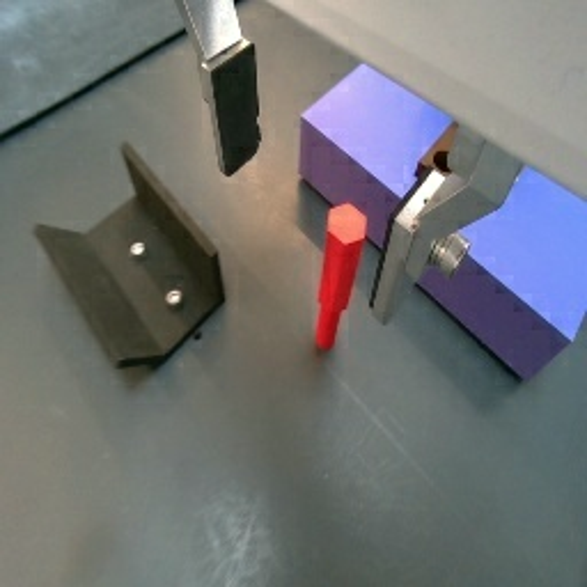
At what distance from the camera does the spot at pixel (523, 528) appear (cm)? Around 22.3 centimeters.
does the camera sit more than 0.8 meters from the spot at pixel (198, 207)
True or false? False.
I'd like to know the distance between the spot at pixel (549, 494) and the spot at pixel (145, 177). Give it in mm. Around 329 millimeters.
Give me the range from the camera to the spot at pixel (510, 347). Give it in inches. Around 10.0 inches.
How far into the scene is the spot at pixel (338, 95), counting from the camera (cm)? Around 31.5 centimeters.
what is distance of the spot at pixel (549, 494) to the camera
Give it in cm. Around 23.1 centimeters.
